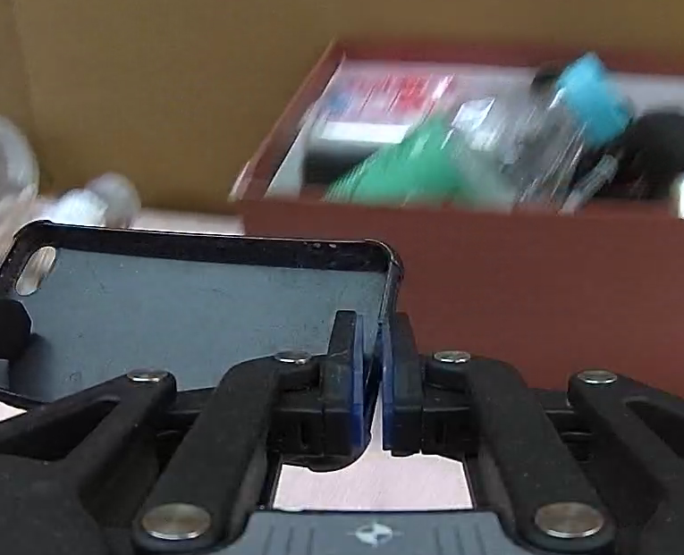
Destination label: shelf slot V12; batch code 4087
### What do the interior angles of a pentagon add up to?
The interior angles of a pentagon add up to 540 degrees.

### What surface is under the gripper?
It is a pale, whitish tabletop or similar flat surface.

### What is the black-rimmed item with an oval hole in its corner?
A phone case

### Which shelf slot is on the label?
Slot V12

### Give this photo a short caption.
Gripper holding a phone case near a box

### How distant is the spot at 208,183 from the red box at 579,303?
Approximately 0.287 meters.

